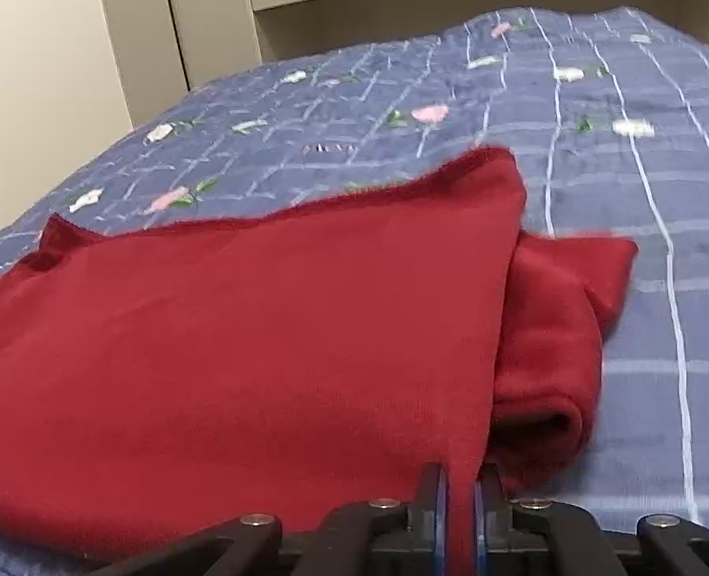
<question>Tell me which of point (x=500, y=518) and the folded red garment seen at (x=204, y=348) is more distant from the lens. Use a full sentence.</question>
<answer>Seen from the camera, of point (x=500, y=518) and the folded red garment seen at (x=204, y=348) the further one is the folded red garment seen at (x=204, y=348).</answer>
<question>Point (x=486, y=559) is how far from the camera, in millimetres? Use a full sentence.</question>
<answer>Looking through the camera, point (x=486, y=559) is about 90 mm away.</answer>
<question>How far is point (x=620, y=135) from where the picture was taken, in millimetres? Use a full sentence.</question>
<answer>Point (x=620, y=135) sits 443 mm from the camera.</answer>
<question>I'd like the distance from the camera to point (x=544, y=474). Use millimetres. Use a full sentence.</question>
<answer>Point (x=544, y=474) appears at a camera distance of 170 mm.</answer>
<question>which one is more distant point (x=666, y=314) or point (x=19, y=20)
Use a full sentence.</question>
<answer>When point (x=666, y=314) and point (x=19, y=20) are compared by camera distance, the farther is point (x=19, y=20).</answer>
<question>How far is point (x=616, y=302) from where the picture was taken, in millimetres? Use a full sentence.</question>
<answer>The range from the camera to point (x=616, y=302) is 231 mm.</answer>
